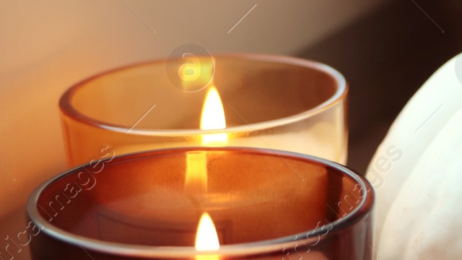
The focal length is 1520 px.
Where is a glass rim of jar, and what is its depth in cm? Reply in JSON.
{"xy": [190, 250], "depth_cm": 31.2}
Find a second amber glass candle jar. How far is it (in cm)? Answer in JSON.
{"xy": [198, 101], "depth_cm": 42.3}
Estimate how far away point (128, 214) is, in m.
0.356
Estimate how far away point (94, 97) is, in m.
0.397
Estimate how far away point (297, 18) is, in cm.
50.5
